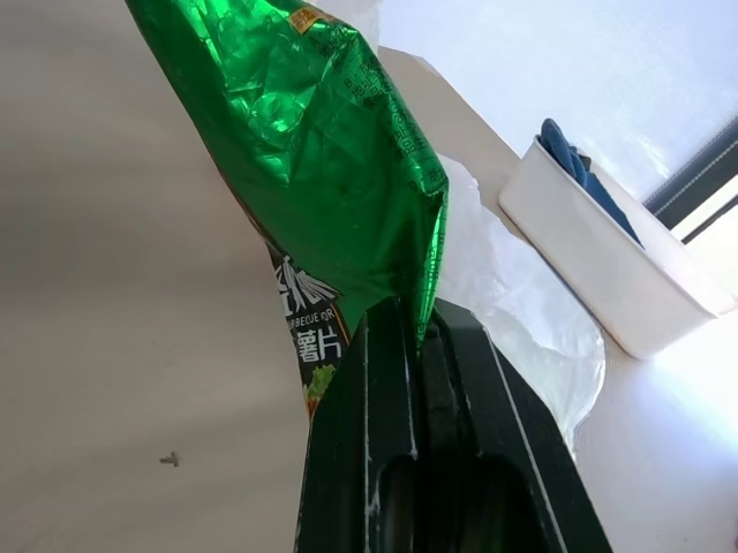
closest to cam between the surface at column 567, row 198 and the surface at column 429, row 362?
Answer: the surface at column 429, row 362
closest to cam between the surface at column 596, row 28 and the surface at column 418, row 251?
Answer: the surface at column 418, row 251
closest to cam between the surface at column 403, row 126 and the surface at column 473, row 391?
Answer: the surface at column 473, row 391
